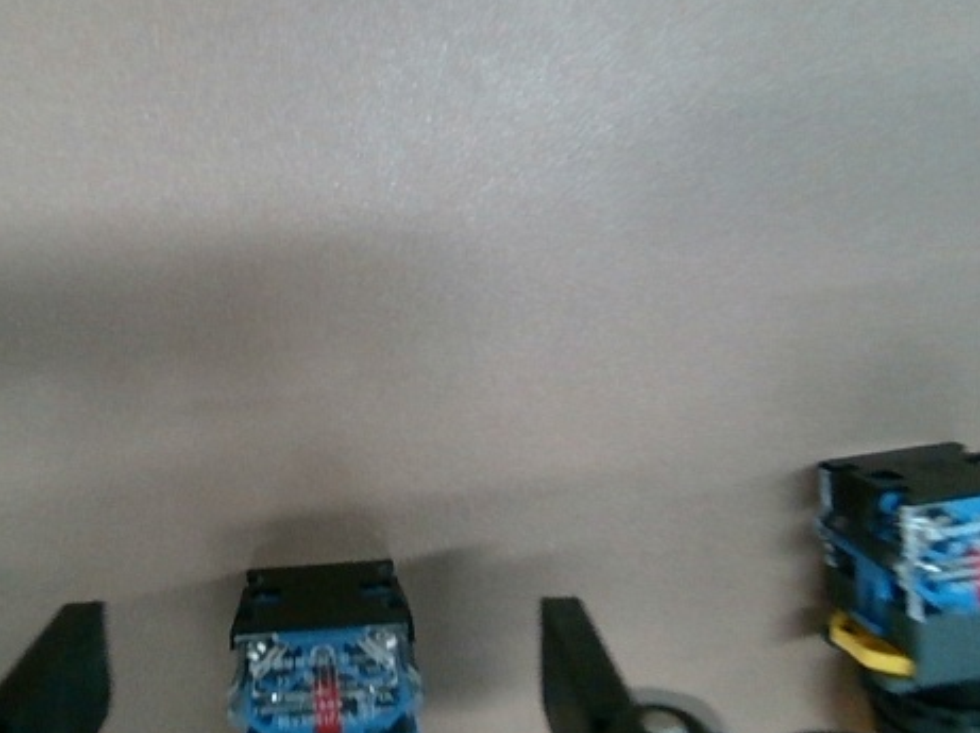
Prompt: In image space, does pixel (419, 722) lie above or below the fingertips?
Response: Below

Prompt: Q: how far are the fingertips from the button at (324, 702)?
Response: Approx. 0.017 m

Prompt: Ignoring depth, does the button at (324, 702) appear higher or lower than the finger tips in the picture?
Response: Lower

